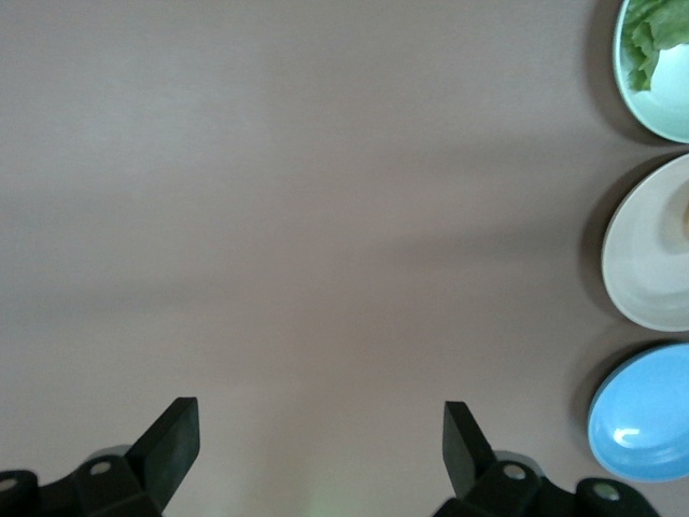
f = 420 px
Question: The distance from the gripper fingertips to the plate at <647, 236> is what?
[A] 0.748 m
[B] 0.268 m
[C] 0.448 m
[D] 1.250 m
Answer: [C]

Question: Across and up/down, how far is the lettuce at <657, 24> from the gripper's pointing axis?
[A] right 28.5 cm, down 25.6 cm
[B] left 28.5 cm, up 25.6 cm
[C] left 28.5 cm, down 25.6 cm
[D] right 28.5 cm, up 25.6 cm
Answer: [D]

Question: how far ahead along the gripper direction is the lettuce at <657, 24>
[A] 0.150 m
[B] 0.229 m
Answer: [B]

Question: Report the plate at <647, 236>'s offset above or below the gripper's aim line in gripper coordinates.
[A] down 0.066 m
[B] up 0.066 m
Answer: [B]

